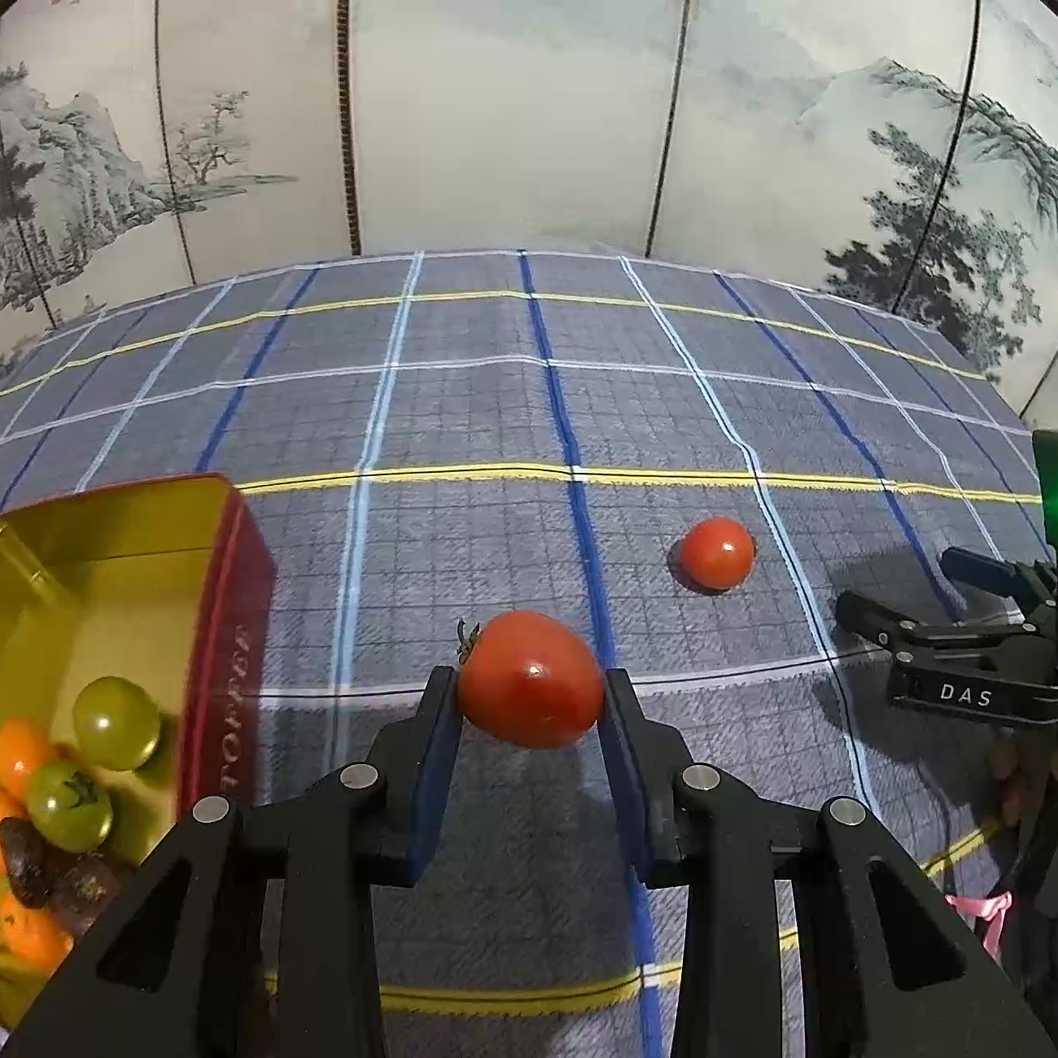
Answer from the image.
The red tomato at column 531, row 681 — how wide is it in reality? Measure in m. 0.03 m.
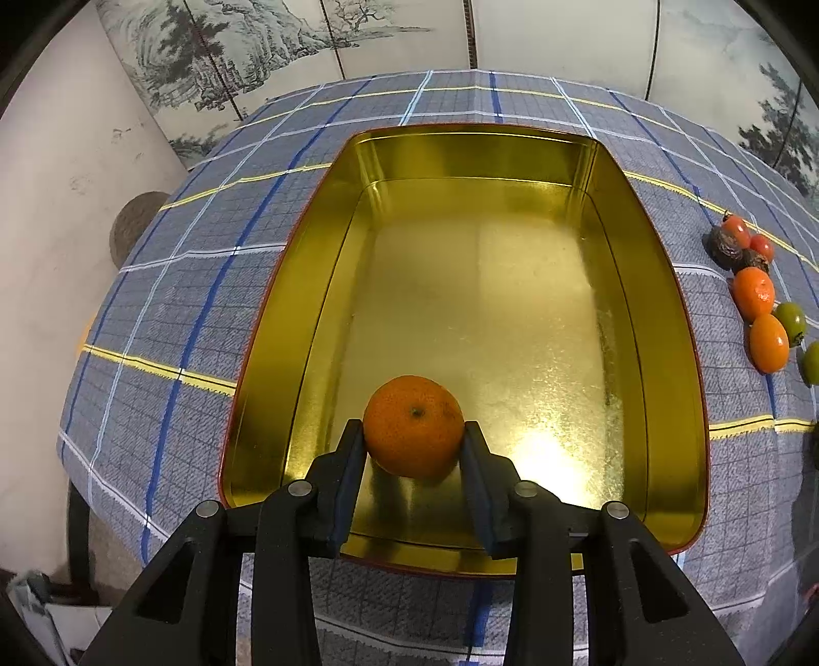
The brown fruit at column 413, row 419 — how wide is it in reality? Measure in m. 0.04 m.
